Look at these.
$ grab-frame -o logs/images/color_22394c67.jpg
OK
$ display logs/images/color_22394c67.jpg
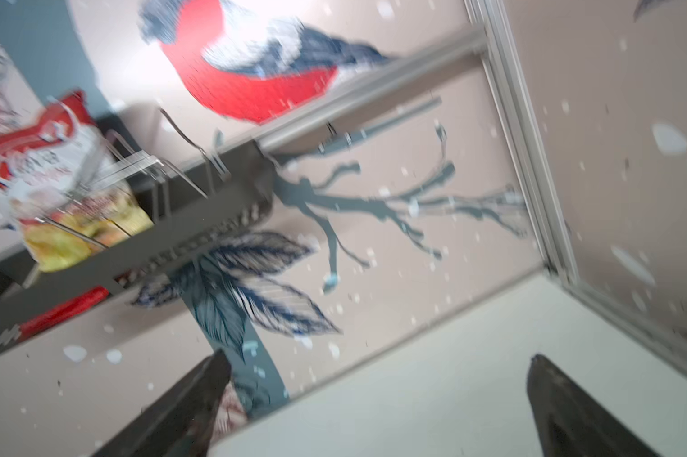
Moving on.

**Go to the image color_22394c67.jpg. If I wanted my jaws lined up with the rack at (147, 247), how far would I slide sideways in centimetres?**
left: 23.1cm

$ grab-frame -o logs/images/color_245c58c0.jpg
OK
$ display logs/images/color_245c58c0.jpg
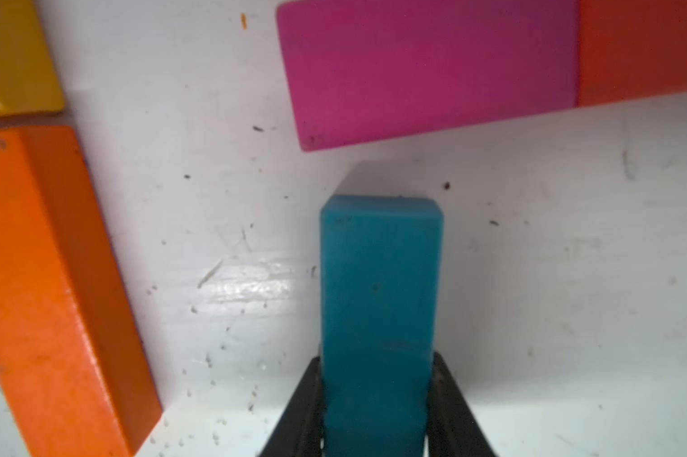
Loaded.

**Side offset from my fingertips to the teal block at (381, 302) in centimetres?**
right: 0.3cm

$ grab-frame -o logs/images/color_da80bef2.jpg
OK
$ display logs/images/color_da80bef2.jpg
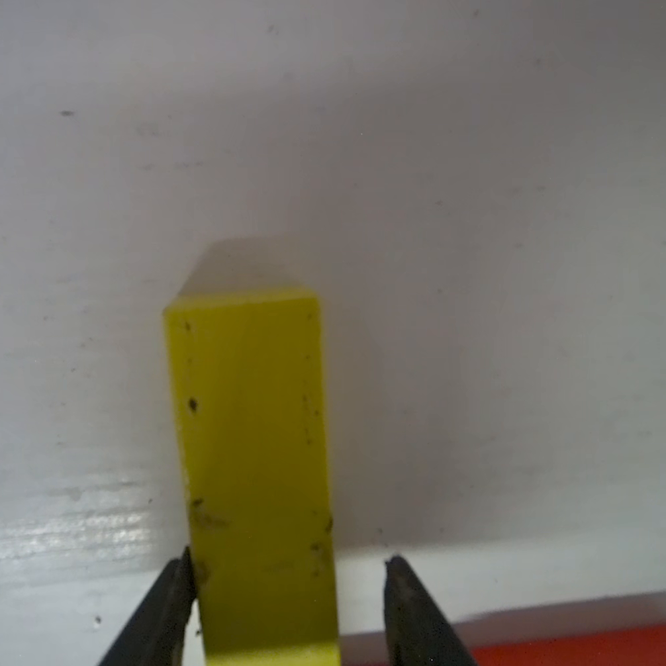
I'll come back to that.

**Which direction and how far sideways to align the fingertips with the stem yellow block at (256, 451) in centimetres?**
left: 0.4cm

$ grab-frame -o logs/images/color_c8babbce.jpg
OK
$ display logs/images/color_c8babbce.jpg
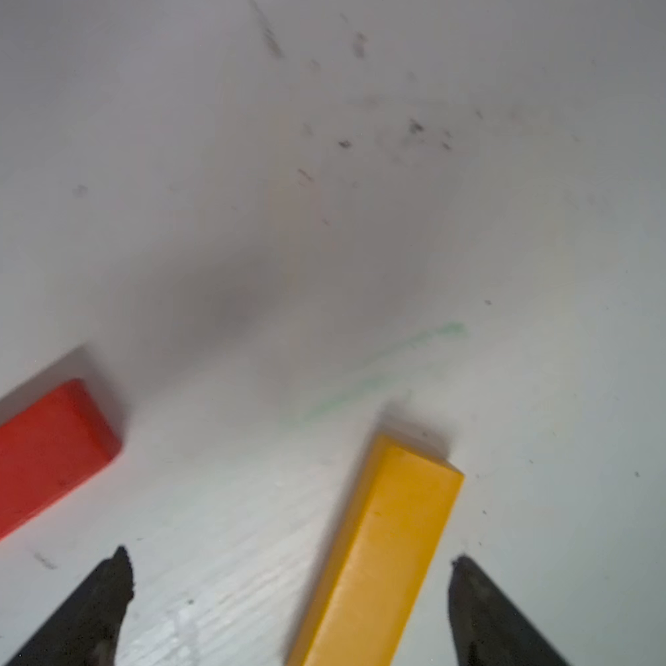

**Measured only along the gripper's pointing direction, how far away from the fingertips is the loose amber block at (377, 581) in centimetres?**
3.7cm

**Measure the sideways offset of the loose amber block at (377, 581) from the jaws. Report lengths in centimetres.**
right: 3.3cm

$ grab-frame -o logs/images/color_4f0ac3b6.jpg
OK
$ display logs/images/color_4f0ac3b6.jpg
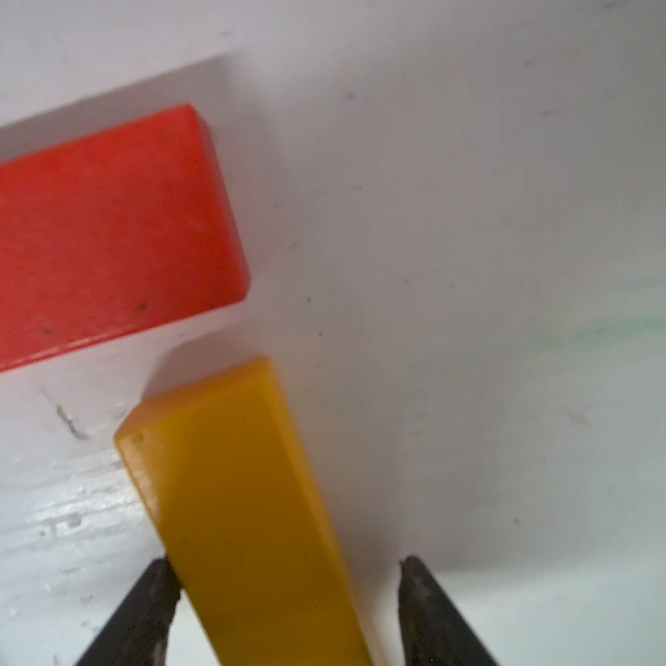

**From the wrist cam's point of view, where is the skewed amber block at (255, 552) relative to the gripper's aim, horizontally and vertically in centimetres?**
left: 0.4cm, then up: 1.8cm

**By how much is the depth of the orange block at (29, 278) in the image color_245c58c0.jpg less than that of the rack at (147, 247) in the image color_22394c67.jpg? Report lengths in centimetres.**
24.4cm

